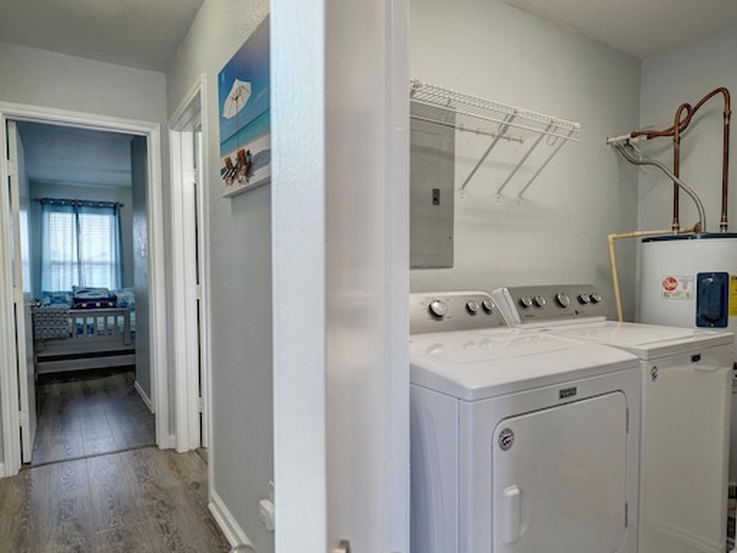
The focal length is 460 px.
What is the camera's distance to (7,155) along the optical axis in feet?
8.40

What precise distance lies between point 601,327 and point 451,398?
3.88 ft

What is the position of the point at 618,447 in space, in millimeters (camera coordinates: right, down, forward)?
(689, 473, 1267)

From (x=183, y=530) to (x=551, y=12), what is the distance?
2.94 m

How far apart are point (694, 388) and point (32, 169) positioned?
6968mm

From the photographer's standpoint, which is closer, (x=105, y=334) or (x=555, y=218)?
(x=555, y=218)

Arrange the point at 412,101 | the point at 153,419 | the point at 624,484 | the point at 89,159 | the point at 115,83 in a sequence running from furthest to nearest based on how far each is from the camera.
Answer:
the point at 89,159 → the point at 153,419 → the point at 115,83 → the point at 412,101 → the point at 624,484

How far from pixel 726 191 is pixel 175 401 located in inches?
129

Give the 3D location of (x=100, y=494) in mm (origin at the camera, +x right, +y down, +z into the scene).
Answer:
(-1386, 1132, 2283)

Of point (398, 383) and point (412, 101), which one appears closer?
point (398, 383)

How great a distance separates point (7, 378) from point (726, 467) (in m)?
3.44

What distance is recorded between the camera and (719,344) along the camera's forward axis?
1.64m

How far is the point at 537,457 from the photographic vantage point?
42.2 inches

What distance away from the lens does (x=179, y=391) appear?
2824 mm

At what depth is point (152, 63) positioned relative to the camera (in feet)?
9.09

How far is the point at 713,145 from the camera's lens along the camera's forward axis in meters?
2.43

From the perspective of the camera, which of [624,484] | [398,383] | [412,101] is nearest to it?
[398,383]

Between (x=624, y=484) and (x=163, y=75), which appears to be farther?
(x=163, y=75)

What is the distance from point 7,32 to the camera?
7.74 feet

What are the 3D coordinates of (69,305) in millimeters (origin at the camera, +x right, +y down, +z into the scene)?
(-3711, 368, 5537)

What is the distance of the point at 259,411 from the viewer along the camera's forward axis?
1623 millimetres

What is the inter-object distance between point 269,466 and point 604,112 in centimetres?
246

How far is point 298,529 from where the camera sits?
1.08 ft
